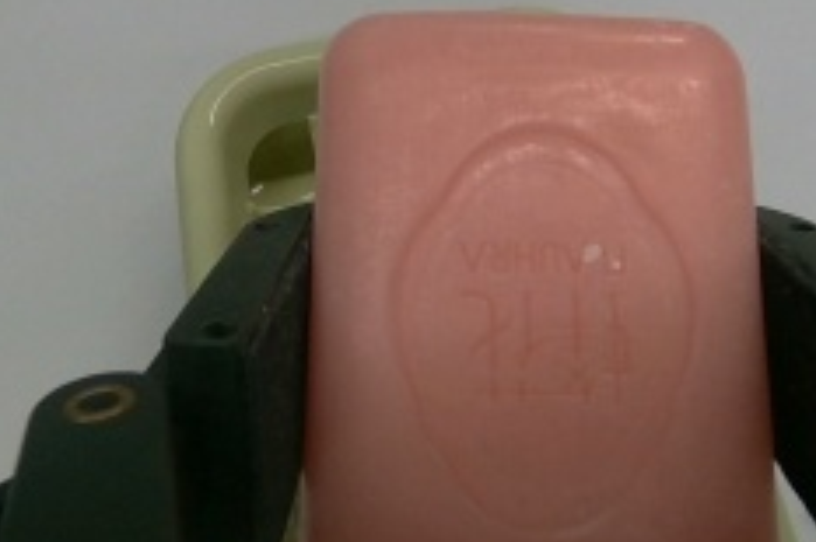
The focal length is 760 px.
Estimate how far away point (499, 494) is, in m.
0.08
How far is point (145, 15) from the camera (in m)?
0.18
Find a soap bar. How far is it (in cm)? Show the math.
Position in the image: (541, 477)
Edge pixels: (313, 325), (758, 325)
Size in the image = 758 − 313 = 445 px
Physical size ≈ 4.8 cm
Depth = focal length × physical size / size in the image = 760 × 4.8 / 445 = 8.2 cm
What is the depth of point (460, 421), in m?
0.08
